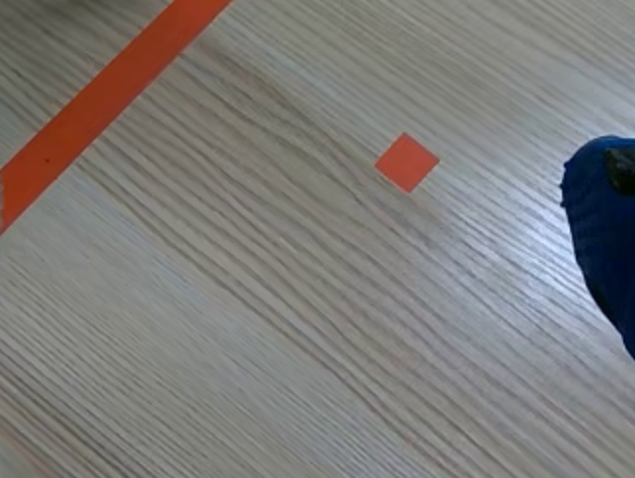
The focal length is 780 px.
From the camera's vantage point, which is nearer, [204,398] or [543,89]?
[204,398]

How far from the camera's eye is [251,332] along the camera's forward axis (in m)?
0.305

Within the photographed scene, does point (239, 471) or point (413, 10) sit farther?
point (413, 10)

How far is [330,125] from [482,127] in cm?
6.6

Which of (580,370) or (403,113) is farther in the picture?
(403,113)

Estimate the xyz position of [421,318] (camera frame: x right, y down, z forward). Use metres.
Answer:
(0.041, 0.031, 0.307)

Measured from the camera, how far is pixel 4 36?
33.4 cm

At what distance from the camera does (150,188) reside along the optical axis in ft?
1.045

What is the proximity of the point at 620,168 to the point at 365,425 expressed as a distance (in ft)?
0.703

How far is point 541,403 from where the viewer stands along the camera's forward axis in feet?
0.983

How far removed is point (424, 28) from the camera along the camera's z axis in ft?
1.114

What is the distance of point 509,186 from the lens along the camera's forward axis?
321 millimetres

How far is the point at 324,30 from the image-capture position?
338 mm

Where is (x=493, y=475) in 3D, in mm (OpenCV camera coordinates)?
(65, 86, 293)

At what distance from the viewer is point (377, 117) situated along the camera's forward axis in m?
0.328

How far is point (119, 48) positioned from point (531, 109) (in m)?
0.182

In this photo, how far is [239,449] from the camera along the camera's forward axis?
0.964 feet

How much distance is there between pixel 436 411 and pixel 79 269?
0.148 metres

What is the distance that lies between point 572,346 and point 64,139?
0.730 ft

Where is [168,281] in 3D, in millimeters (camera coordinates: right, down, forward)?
(-58, 16, 309)

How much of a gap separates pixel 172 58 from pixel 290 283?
112 millimetres
